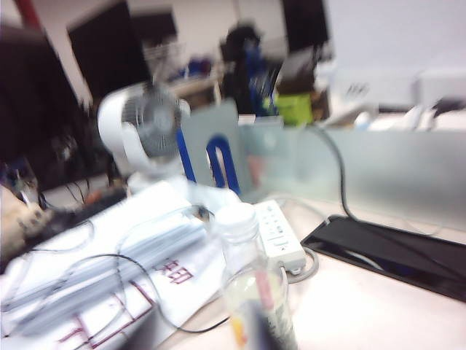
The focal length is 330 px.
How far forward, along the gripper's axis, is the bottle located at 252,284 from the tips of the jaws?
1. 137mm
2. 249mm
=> 1. 137mm
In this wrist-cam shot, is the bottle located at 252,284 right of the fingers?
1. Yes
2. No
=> 1. Yes
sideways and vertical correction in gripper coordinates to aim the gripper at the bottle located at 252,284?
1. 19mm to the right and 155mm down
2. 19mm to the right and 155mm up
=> 1. 19mm to the right and 155mm down
